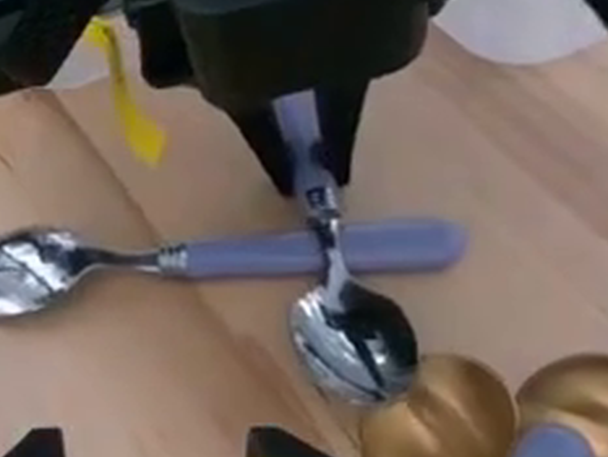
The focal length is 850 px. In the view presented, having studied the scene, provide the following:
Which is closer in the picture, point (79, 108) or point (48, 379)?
point (48, 379)

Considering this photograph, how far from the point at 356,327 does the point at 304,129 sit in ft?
0.222

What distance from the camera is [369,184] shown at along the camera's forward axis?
0.305m

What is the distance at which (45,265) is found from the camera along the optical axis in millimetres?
269

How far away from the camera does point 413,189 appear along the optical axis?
304 millimetres

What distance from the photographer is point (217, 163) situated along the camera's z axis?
309 mm

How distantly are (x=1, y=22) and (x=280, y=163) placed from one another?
0.100 meters

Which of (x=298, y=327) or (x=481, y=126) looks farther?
(x=481, y=126)

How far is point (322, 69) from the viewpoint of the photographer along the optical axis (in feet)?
0.596

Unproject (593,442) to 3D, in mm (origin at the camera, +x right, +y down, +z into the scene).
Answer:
(72, 55, 236)

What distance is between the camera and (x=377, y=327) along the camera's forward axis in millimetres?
252

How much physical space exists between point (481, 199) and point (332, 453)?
0.105 m

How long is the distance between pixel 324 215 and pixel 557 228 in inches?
2.88

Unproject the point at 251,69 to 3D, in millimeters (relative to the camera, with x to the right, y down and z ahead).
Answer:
(-11, -32, 178)

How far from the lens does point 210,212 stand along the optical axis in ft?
0.968

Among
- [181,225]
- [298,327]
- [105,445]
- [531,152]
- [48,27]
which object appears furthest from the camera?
[531,152]

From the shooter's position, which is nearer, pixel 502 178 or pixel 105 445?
pixel 105 445

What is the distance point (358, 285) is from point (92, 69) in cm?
14.8

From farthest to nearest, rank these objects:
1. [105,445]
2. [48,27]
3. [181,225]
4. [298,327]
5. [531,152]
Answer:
[531,152], [181,225], [298,327], [105,445], [48,27]

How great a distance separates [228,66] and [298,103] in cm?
10.5

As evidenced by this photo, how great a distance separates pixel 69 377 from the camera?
252 millimetres

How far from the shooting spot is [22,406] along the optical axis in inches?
9.63

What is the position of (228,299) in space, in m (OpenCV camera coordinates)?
(-0.024, 0.022, 0.273)
